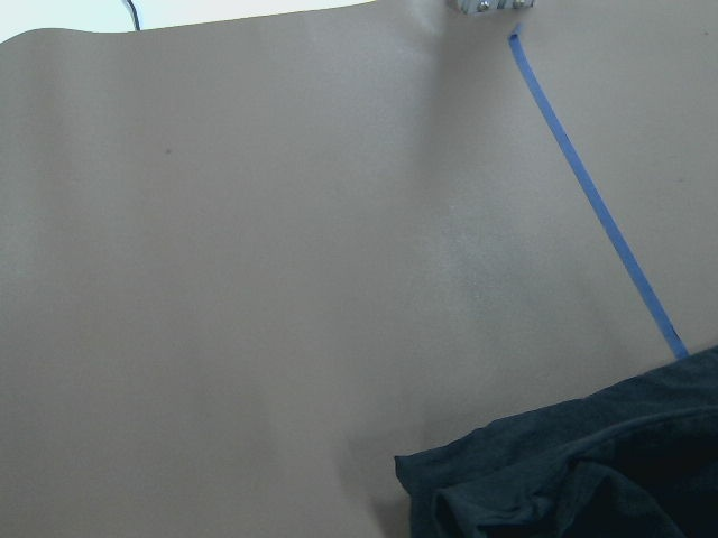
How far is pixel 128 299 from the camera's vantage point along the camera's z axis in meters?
0.304

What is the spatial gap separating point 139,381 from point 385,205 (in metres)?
0.185

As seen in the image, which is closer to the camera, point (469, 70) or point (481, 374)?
point (481, 374)

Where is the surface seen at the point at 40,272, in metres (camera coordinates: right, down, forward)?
(-0.187, 0.001, 0.305)

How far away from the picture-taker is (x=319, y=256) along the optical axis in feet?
1.080

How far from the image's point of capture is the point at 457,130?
15.12 inches

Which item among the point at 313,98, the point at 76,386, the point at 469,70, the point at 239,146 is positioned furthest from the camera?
the point at 469,70

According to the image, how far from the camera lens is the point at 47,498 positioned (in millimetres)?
256

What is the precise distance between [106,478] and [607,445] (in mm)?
259

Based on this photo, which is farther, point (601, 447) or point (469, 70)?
point (469, 70)

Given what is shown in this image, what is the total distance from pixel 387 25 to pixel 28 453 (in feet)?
1.258

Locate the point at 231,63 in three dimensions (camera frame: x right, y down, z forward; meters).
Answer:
(-0.095, -0.156, 0.388)

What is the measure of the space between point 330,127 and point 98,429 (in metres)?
0.241

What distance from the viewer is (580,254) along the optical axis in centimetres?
35.0

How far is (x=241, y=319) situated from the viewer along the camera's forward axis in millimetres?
306

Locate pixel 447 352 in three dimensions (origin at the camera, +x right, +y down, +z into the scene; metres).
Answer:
(0.052, 0.048, 0.311)

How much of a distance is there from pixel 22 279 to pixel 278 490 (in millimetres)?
191

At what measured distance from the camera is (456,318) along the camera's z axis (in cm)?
32.1

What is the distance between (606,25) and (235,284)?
0.389m

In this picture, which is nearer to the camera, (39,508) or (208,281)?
(39,508)

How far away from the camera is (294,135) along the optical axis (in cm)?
36.7

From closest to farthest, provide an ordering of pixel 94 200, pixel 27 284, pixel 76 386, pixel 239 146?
pixel 76 386 < pixel 27 284 < pixel 94 200 < pixel 239 146

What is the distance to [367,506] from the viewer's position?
0.887ft
